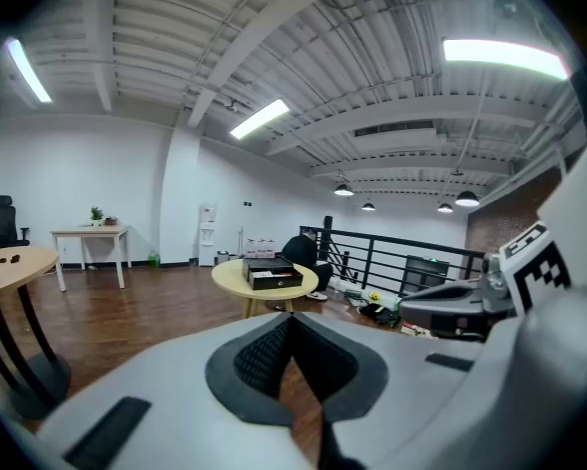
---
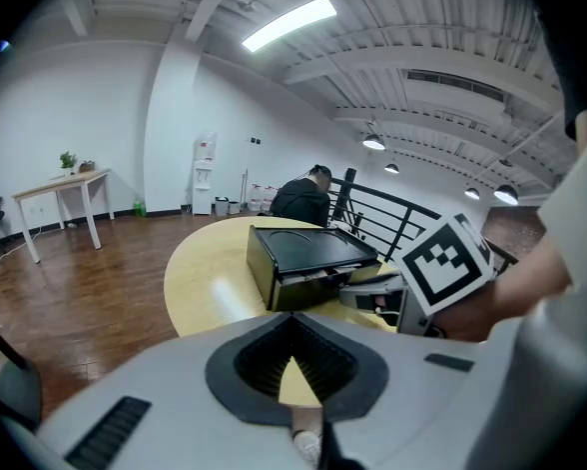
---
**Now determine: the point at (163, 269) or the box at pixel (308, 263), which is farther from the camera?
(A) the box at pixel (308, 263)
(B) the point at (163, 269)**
B

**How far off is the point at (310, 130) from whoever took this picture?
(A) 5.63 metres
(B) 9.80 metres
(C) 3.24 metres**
C

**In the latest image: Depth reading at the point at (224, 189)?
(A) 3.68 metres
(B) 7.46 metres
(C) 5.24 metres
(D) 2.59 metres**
D

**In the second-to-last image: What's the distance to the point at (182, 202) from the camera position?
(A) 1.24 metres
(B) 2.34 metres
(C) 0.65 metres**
B

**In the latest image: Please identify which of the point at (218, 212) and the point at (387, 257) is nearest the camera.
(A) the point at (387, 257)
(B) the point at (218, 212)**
A

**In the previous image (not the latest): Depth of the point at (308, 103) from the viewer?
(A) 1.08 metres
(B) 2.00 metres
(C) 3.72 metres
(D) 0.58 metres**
B

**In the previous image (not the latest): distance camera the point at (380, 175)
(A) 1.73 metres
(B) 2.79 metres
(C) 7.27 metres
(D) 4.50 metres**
D

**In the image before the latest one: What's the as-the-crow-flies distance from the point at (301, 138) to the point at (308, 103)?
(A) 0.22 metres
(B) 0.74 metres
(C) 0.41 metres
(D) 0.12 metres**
B

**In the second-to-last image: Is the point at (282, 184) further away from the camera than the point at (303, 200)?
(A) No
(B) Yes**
A

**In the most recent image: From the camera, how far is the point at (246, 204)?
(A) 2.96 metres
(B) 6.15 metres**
A

